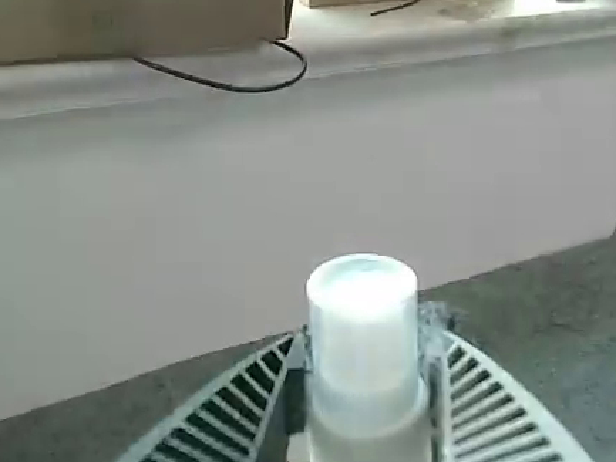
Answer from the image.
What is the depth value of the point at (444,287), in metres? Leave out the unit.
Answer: 0.685
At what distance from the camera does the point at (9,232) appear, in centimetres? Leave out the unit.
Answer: 41.9
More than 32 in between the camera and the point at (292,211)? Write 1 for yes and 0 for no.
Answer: 0
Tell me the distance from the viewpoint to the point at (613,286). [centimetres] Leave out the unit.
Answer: 68.5
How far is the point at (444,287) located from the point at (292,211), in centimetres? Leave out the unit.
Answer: 25.1
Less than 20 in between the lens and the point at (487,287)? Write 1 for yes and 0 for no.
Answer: 0
